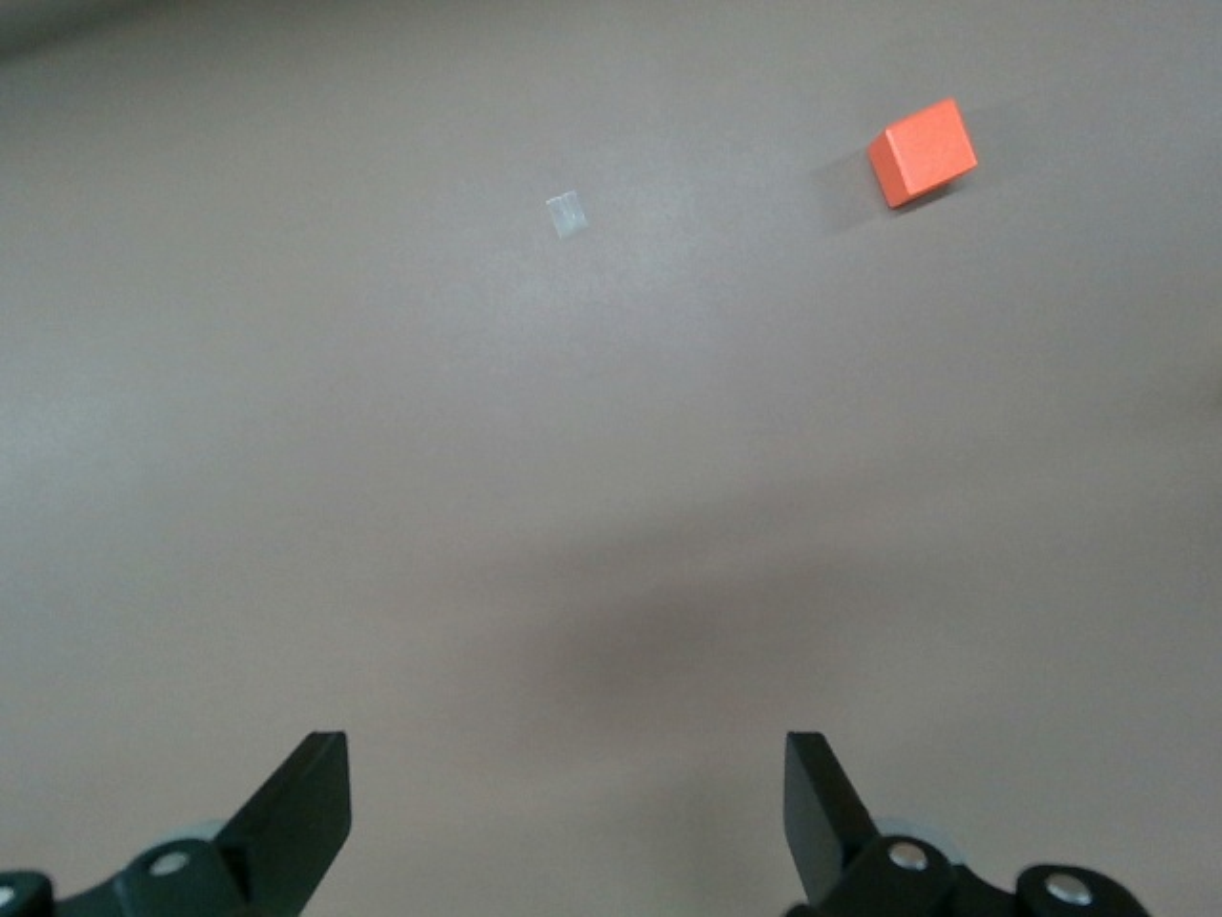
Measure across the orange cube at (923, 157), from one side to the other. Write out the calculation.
True span ≈ 5.1 cm
Opposite edges: (905, 119), (938, 186)
Span in the image = √((938 − 905)² + (186 − 119)²) = 75 px
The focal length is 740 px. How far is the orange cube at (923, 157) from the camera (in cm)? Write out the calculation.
Depth = focal length × true span / span in the image = 740 × 5.1 / 75 = 50.3 cm
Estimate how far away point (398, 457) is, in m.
0.604
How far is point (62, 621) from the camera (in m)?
0.644
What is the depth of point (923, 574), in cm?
59.1
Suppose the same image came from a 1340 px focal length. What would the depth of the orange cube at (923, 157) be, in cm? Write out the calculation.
Depth = focal length × true span / span in the image = 1340 × 5.1 / 75 = 91.1 cm
